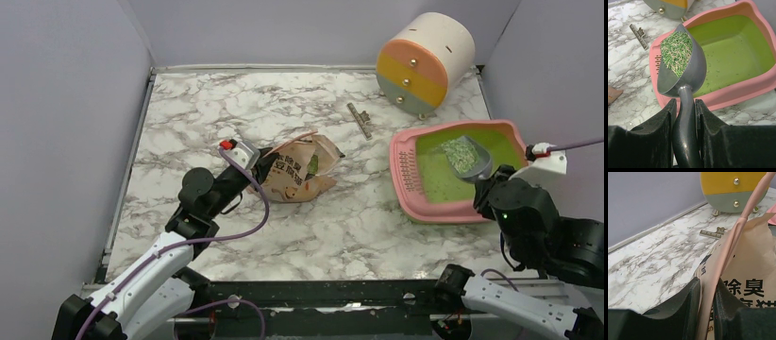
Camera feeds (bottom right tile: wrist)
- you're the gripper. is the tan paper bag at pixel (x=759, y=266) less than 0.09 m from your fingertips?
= Yes
